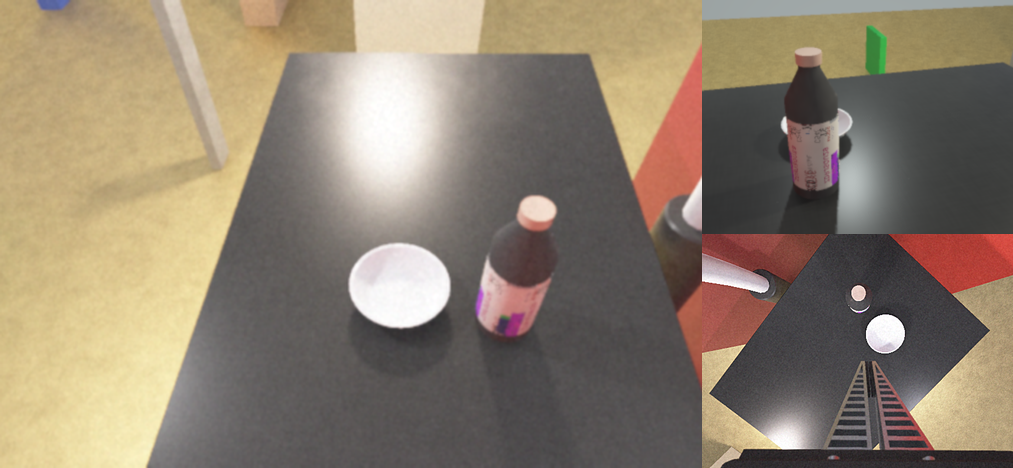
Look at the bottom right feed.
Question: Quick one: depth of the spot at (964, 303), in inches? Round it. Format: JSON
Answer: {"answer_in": 51}

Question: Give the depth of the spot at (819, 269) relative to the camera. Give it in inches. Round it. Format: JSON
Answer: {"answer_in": 22}

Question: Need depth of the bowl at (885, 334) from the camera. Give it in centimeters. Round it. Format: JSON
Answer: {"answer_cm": 57}

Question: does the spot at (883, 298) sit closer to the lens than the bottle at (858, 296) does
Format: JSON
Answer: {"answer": false}

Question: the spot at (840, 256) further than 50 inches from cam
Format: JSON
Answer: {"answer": false}

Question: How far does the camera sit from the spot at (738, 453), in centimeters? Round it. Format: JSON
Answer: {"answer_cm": 153}

